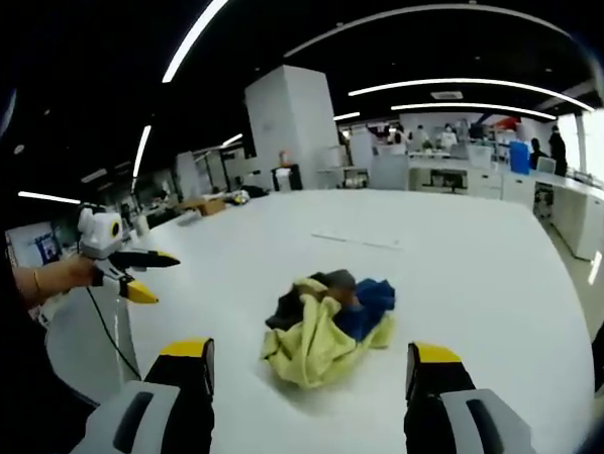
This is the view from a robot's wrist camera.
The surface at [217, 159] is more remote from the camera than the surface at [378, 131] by 914 millimetres.
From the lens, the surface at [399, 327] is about 254 millimetres away.
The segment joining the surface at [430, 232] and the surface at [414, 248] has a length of 114 millimetres.
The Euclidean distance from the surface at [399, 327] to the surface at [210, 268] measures 504 millimetres.
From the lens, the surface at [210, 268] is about 564 millimetres away.
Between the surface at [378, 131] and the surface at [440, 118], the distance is 2494 millimetres.
